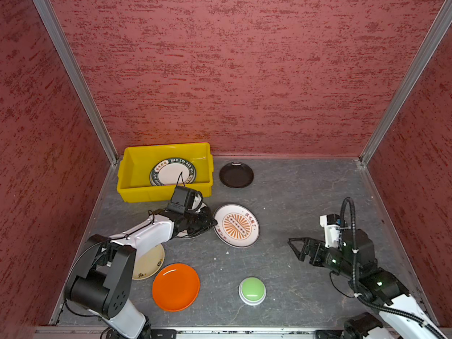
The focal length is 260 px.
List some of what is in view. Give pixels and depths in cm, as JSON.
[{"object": "small black dish", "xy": [235, 174], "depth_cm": 116.7}, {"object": "green push button", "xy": [252, 291], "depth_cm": 83.2}, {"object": "yellow plastic bin", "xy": [134, 184], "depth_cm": 113.0}]
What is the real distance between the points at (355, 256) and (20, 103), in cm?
93.7
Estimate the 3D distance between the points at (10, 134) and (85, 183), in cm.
38.9
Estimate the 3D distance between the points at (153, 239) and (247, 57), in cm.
68.5
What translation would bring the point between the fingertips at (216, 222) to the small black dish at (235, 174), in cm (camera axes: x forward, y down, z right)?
24.1, -17.9, 7.6
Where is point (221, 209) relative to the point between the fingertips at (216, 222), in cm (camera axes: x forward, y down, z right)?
3.9, -4.3, 1.7
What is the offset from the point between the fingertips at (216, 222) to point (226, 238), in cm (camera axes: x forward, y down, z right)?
-2.0, 5.2, 3.7
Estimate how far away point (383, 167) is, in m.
1.154
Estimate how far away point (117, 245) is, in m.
0.501
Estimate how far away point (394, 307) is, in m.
0.522
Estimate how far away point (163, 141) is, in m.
1.213
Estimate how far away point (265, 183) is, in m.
1.152
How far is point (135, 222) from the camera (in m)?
1.018
